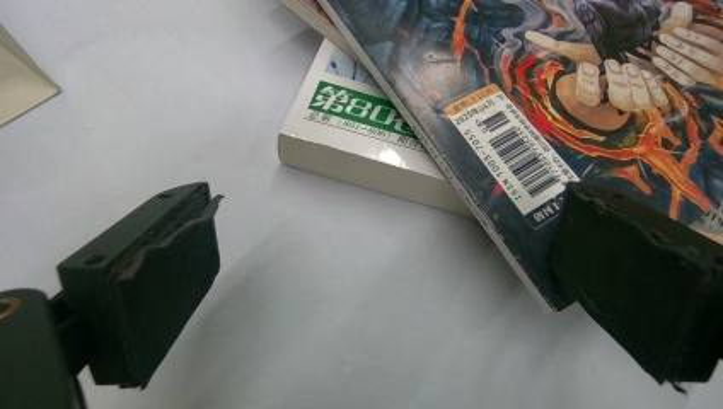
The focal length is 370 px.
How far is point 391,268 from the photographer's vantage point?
11.7cm

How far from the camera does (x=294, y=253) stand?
0.116m

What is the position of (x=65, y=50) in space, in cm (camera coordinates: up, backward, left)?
(6.0, -14.4, 11.6)

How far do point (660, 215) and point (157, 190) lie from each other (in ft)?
0.441

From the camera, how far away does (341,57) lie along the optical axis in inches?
5.34

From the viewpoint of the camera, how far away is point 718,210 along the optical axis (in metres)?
0.105

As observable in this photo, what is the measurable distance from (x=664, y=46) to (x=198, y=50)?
0.179 metres

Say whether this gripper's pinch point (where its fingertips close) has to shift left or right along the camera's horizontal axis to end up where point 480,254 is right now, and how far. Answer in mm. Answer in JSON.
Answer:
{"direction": "right", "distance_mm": 30}

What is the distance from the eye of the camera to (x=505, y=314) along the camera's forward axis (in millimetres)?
115

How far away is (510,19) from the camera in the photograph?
0.426 feet

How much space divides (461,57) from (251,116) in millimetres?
78

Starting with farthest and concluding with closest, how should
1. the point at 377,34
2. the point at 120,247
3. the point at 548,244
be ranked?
the point at 377,34 → the point at 548,244 → the point at 120,247

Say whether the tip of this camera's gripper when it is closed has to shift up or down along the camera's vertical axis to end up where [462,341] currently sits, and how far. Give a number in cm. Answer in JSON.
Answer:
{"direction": "down", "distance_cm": 3.4}

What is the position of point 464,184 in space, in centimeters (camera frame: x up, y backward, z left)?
(0.5, -10.6, -3.0)

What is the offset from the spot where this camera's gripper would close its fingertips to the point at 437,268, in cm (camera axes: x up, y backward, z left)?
(-1.4, -0.7, -1.4)

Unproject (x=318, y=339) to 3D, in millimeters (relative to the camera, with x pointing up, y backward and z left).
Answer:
(-39, -105, 12)

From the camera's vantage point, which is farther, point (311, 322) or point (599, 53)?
point (599, 53)

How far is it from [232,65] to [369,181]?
0.078 metres

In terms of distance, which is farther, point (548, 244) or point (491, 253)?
point (491, 253)

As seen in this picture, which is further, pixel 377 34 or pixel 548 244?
pixel 377 34

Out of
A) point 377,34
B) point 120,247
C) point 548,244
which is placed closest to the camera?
point 120,247

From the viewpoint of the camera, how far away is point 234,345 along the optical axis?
0.332 feet

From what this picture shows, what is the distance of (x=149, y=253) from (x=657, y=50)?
0.567 ft

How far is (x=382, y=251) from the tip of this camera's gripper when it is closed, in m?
0.012

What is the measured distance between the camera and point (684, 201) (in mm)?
104

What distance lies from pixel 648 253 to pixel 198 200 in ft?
0.299

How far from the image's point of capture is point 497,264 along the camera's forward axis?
4.81 inches
